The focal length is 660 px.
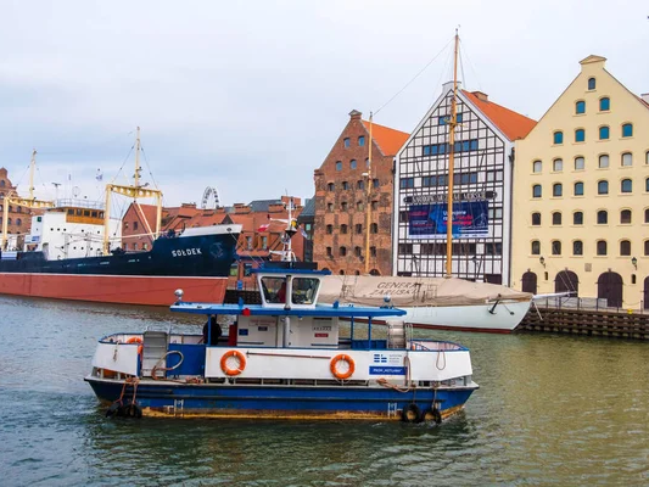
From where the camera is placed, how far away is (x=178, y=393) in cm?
1646

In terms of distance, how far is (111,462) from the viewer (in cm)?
1377

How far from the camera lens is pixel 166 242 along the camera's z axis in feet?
167

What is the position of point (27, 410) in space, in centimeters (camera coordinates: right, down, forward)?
(-780, 440, 1717)

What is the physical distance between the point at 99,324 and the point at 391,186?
97.4 feet

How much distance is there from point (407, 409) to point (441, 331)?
22.8 m

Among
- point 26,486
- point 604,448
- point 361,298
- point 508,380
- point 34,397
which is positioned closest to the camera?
point 26,486

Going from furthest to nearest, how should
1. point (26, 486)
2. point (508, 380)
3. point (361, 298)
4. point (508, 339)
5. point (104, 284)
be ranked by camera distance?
1. point (104, 284)
2. point (361, 298)
3. point (508, 339)
4. point (508, 380)
5. point (26, 486)

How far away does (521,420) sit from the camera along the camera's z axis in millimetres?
17816

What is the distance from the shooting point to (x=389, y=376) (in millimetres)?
17355

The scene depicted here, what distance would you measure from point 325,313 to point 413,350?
8.38ft

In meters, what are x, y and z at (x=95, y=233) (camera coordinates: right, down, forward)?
(-24.29, -1.10, 69.41)

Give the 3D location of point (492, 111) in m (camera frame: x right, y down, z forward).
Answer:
(14.13, -11.11, 55.22)

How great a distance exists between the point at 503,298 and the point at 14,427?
1110 inches

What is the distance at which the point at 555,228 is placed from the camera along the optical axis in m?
48.7

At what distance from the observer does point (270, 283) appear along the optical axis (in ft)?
58.9

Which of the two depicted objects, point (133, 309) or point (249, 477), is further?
point (133, 309)

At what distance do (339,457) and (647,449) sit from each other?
7.34 metres

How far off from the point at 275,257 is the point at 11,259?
26.5m

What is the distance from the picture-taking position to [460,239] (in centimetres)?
5335

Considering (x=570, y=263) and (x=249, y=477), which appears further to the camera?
(x=570, y=263)

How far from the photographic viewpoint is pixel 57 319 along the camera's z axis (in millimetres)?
40020

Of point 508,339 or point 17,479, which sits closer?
point 17,479
